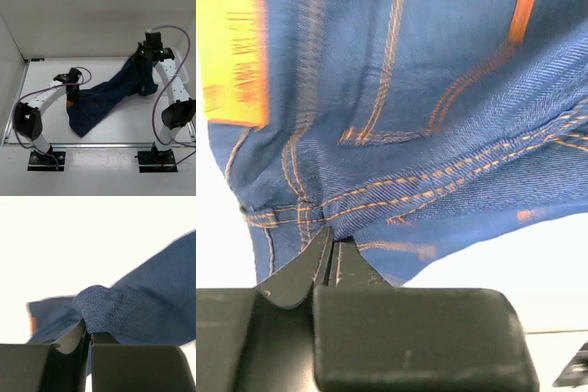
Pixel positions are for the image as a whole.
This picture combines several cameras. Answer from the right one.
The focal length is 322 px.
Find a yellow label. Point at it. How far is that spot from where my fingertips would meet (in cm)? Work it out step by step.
Where the fingertips would meet: at (336, 235), depth: about 14.9 cm
Yellow label: at (231, 61), depth: about 17.6 cm
Forward = object depth - fingertip depth = 17.6 - 14.9 = 2.7 cm
Right of the fingertips: about -5.9 cm
Down from the fingertips: about -9.3 cm
Total distance = sqrt(forward^2 + right^2 + down^2) = sqrt(2.7^2 + (-5.9)^2 + (-9.3)^2) = 11.3 cm
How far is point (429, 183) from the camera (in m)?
0.164
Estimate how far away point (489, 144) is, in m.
0.163
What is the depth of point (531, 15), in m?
0.158
